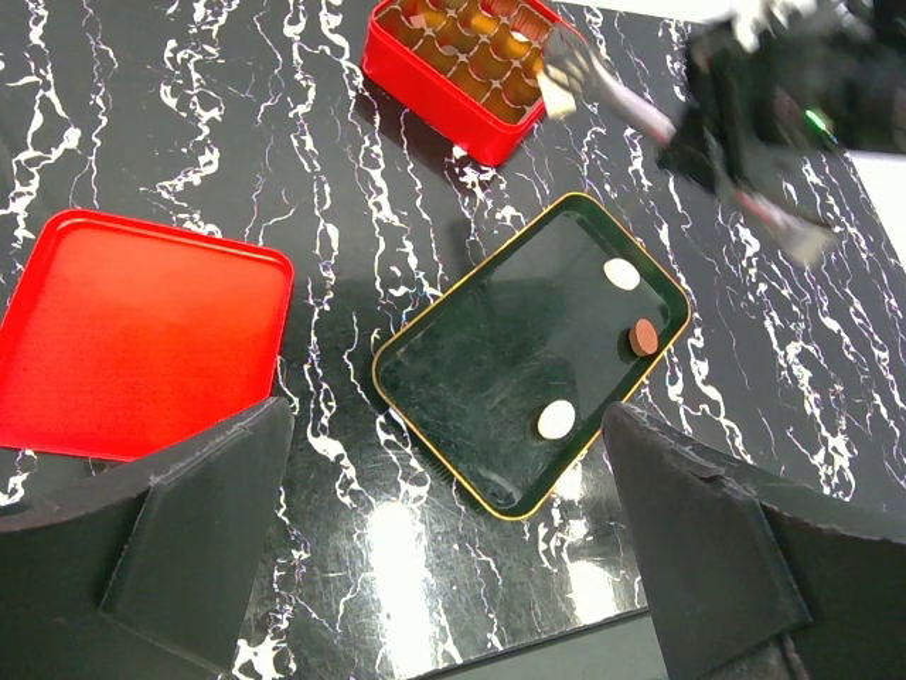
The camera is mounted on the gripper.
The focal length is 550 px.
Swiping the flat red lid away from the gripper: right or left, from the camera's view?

Left.

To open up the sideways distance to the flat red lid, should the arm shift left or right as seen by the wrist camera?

Right.

